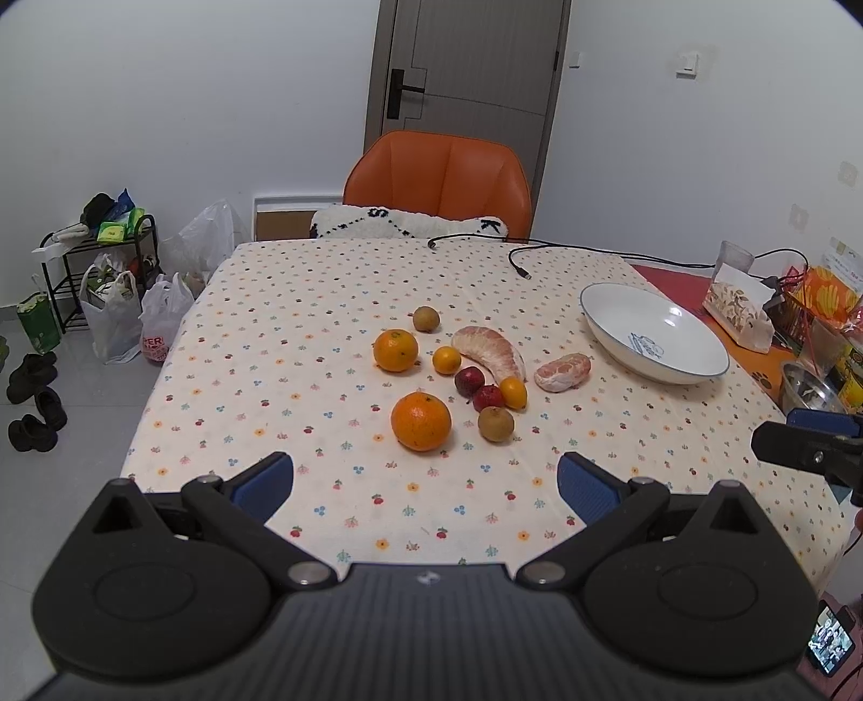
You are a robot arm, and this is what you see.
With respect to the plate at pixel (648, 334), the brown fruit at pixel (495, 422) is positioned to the left in the frame.
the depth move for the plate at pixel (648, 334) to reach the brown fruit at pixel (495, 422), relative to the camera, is closer
